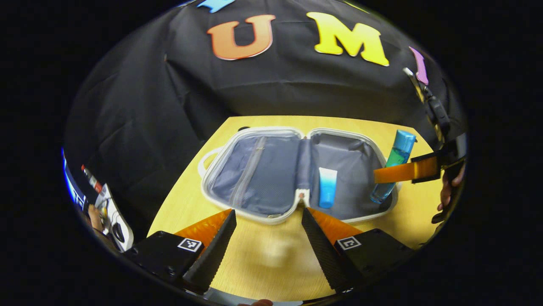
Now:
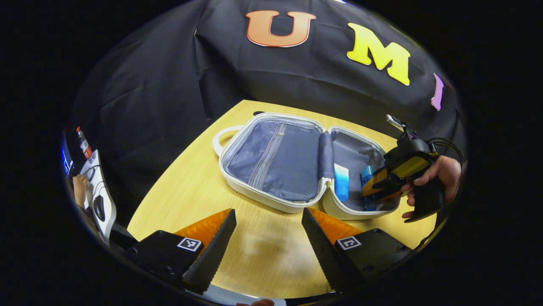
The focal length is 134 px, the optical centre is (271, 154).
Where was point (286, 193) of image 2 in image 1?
[263, 208]
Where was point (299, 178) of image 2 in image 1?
[276, 192]
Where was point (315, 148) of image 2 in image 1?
[294, 158]
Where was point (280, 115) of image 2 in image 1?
[260, 128]
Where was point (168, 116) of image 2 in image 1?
[163, 144]
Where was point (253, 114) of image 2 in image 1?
[237, 131]
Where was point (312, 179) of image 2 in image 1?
[289, 191]
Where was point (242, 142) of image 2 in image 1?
[223, 163]
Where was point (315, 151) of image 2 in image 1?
[294, 160]
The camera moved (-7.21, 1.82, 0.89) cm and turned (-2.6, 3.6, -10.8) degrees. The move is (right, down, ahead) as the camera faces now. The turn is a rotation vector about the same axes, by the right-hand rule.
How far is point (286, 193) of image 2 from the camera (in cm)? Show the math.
Match in image 1: (263, 208)
Lens distortion: too large to triangulate
Depth by eye ≈ 21.0 cm
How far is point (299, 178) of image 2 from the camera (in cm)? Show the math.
Match in image 1: (276, 192)
Lens distortion: too large to triangulate
Depth by eye ≈ 23.9 cm
